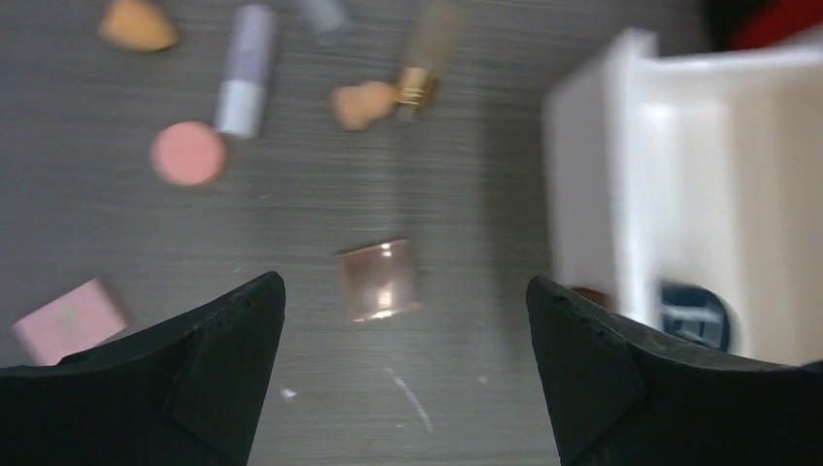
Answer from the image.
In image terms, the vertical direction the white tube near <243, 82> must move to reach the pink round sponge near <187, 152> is down.
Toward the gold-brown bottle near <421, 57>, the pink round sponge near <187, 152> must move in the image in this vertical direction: up.
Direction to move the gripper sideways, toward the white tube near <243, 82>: left.
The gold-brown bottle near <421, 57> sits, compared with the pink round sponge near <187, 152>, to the right in the photo.
